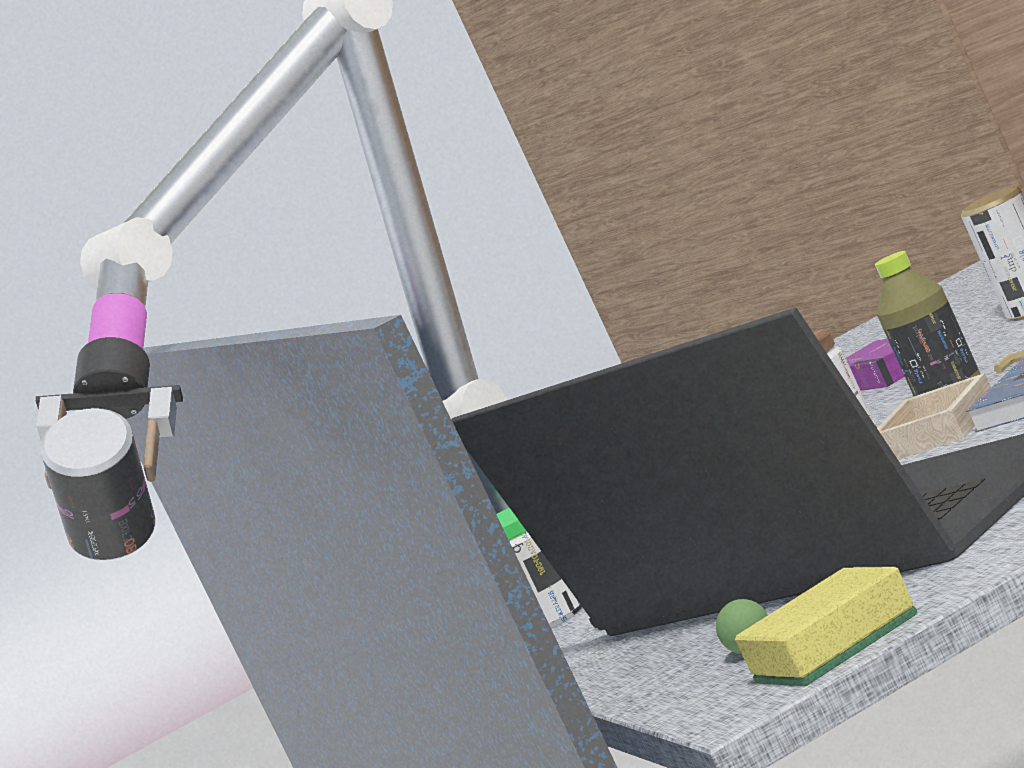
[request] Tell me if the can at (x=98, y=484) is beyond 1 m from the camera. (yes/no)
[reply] Yes
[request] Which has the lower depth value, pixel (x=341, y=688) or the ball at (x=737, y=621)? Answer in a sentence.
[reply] The ball at (x=737, y=621) is in front.
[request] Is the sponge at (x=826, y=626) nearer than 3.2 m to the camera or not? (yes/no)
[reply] Yes
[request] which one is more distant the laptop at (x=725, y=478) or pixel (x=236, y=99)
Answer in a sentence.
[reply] Pixel (x=236, y=99) is further.
